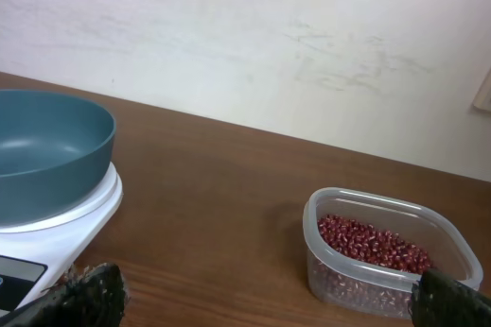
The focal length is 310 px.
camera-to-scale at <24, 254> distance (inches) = 9.8
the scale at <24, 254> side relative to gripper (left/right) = left
